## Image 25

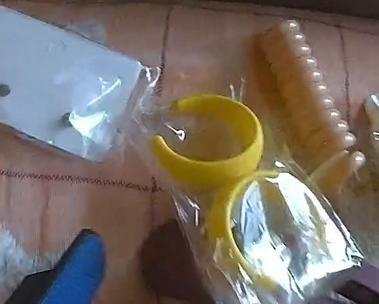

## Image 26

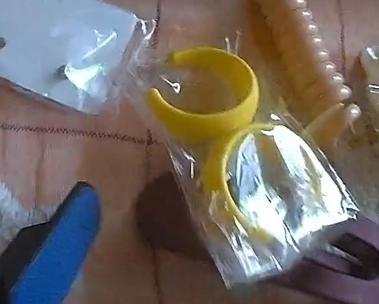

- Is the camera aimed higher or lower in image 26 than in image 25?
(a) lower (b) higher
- a
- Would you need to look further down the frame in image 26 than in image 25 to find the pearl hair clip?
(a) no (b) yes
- a
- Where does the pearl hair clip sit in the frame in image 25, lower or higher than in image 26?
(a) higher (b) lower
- b
